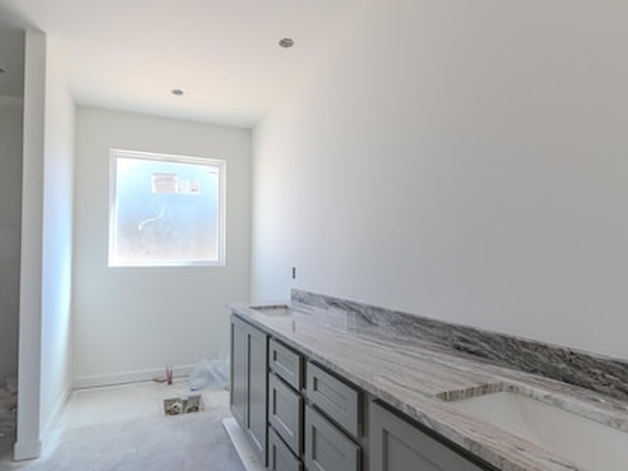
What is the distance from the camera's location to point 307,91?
286 centimetres

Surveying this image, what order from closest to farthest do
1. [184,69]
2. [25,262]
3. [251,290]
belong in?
[25,262]
[184,69]
[251,290]

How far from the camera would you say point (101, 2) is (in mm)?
1917

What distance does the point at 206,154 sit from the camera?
376cm

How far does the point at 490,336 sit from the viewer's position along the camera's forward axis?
1.47 metres

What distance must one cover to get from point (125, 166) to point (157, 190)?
0.38 m

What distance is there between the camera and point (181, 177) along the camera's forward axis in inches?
145

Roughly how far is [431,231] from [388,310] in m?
0.49

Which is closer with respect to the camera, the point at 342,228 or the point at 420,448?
the point at 420,448

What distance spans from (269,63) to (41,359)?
2.56 metres

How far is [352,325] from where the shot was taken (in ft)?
6.86

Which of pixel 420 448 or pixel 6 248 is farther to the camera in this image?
pixel 6 248

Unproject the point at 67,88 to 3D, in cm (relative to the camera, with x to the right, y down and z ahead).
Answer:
(-204, -120, 272)

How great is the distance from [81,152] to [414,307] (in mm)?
3215

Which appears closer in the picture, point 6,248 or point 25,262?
point 25,262

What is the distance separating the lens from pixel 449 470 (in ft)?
2.99

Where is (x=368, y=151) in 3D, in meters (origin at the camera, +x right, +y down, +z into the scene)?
(0.29, -0.49, 2.19)

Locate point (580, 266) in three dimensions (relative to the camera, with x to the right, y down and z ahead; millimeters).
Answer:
(805, 102, 1240)

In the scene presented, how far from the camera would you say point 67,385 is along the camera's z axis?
9.26 ft

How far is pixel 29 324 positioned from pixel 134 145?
2026 millimetres

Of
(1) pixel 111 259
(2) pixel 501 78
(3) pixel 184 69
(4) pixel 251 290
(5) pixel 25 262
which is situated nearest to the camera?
(2) pixel 501 78

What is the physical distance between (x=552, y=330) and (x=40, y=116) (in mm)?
2886

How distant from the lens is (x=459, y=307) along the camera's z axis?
1611 mm
